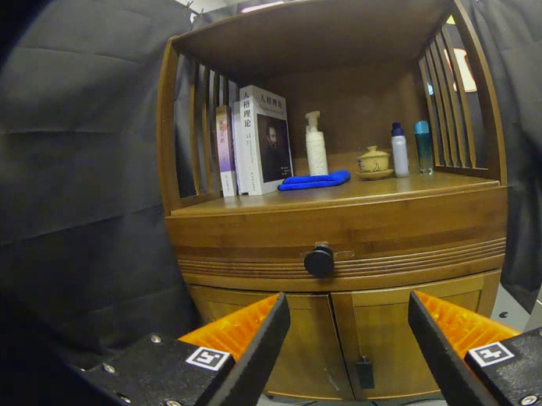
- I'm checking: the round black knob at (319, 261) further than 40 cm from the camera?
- no
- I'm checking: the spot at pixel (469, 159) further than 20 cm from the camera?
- yes
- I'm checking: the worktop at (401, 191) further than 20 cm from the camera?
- yes
